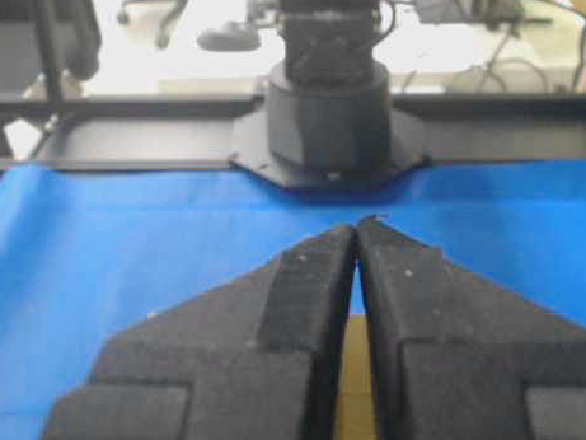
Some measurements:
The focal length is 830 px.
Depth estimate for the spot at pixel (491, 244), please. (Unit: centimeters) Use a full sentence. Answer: The spot at pixel (491, 244) is at a depth of 56.0 cm.
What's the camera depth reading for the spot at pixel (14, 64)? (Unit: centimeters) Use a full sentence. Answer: From the lens, the spot at pixel (14, 64) is about 169.5 cm away.
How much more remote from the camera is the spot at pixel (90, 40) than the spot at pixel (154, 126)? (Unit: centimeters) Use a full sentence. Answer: Behind the spot at pixel (154, 126), at a greater camera distance, sits the spot at pixel (90, 40), by 107.7 cm.
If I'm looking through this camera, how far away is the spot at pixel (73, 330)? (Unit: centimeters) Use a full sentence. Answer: The spot at pixel (73, 330) is at a depth of 51.4 cm.
